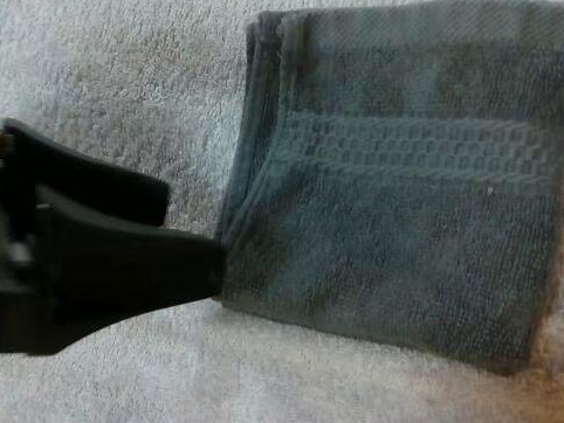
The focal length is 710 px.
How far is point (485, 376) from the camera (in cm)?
30.9
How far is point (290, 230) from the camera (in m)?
0.34
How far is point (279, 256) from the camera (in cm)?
34.1
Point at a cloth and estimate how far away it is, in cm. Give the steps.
Position in the image: (393, 216)
Endpoints: (241, 132), (561, 194)
Size in pixels = √((561 − 241)² + (194 − 132)²) = 326 px
Physical size ≈ 15.1 cm
Distance from the camera = focal length × physical size / size in pixels = 710 × 15.1 / 326 = 32.9 cm
